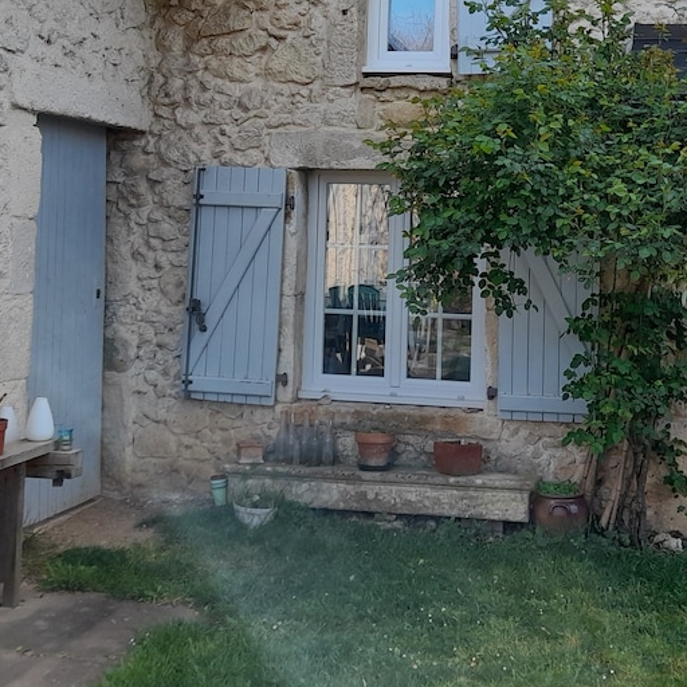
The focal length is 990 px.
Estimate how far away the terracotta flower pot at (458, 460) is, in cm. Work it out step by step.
Edge pixels: (433, 457), (483, 457)
Real size ≈ 27.2 cm
Size in pixels = 483 - 433 = 50 px
Distance = focal length * real size / size in pixels = 990 * 27.2 / 50 = 538.6 cm
